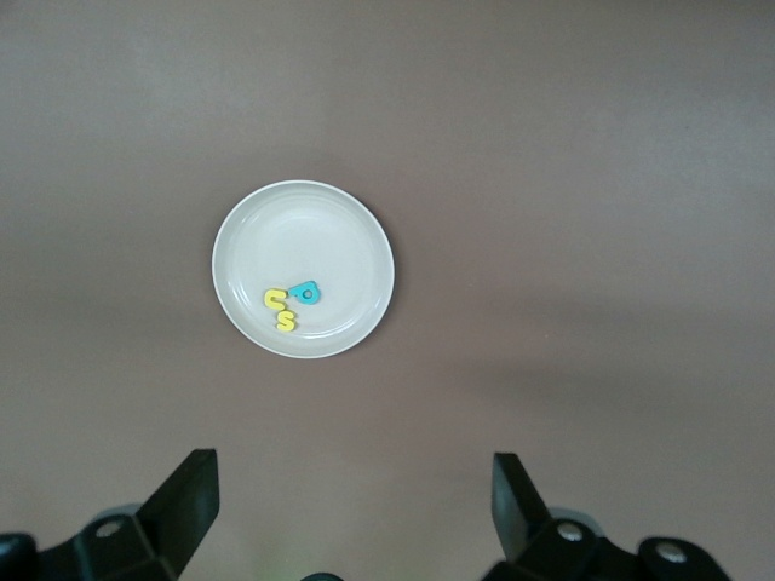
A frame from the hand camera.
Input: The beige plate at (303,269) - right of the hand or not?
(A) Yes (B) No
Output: B
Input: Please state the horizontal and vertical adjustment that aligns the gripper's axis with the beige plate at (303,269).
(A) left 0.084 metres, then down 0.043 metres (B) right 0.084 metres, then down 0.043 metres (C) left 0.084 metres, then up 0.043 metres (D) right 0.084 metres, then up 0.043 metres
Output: C
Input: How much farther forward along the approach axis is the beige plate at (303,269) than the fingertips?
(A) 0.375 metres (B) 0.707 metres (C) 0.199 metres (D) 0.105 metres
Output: A
